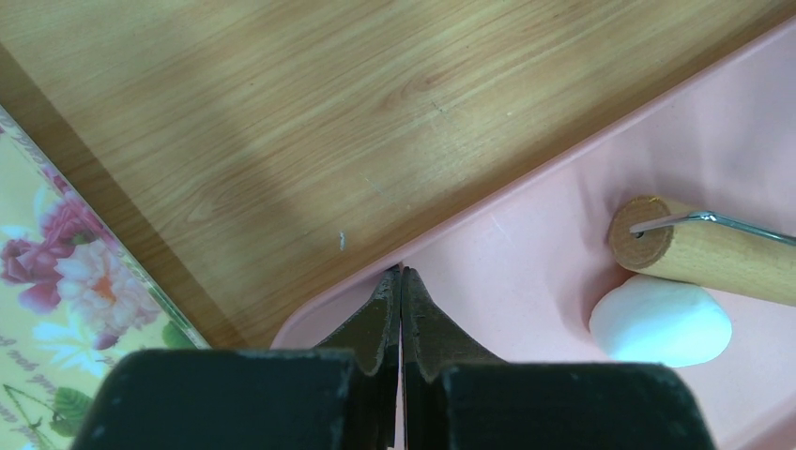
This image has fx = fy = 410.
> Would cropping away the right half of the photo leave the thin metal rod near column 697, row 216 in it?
no
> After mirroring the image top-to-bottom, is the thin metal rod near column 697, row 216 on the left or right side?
right
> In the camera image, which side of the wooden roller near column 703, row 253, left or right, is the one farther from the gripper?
right
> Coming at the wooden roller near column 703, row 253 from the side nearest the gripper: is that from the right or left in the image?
left
